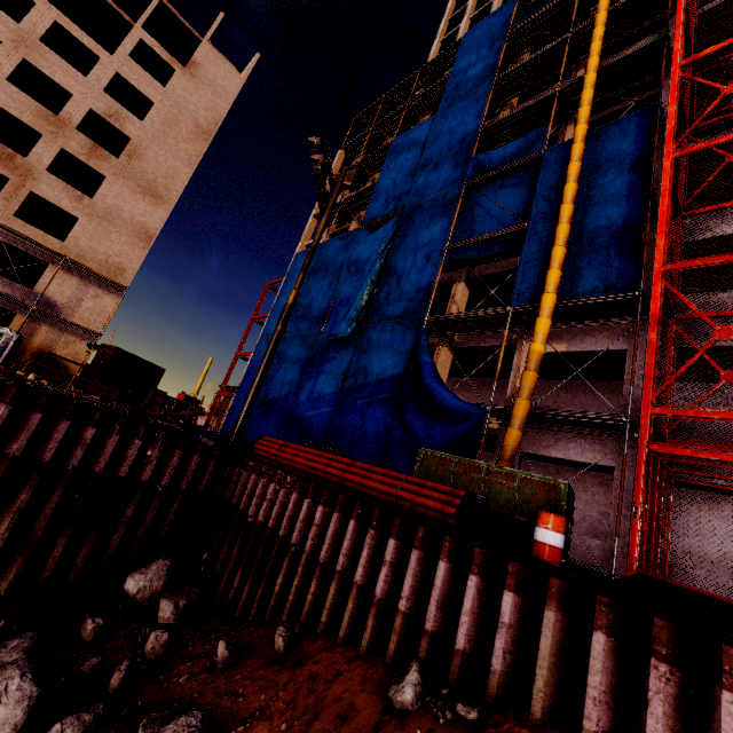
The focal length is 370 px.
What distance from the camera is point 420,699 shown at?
4.61 meters

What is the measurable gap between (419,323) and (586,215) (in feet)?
24.5

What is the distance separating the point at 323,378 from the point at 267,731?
15874mm

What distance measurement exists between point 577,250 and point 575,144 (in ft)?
15.8

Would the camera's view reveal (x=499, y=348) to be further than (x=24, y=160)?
No

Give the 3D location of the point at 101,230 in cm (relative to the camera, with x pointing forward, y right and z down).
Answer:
(2791, -2019, -1033)

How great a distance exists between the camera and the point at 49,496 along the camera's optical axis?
7.82 meters

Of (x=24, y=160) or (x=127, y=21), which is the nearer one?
(x=24, y=160)

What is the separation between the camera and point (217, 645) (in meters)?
6.79

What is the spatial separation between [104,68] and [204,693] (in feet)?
131

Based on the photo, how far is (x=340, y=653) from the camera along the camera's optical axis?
18.9 feet

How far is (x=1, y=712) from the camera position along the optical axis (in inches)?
204

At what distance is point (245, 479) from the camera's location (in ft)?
32.8

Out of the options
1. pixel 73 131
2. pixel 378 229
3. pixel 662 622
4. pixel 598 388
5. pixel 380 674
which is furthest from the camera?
pixel 73 131

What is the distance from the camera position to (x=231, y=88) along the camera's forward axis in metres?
34.9

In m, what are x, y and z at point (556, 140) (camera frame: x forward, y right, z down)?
(19.12, 9.89, -11.80)

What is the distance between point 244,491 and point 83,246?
27.6 m

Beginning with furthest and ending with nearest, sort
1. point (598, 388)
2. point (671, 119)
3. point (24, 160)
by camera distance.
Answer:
point (24, 160) > point (598, 388) > point (671, 119)

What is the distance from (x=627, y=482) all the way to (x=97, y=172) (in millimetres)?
37636

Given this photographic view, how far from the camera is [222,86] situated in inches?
1351

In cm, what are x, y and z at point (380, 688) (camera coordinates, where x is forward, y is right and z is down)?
(498, 19, 438)

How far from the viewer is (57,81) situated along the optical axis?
26188mm

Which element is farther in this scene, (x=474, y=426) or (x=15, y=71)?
(x=15, y=71)
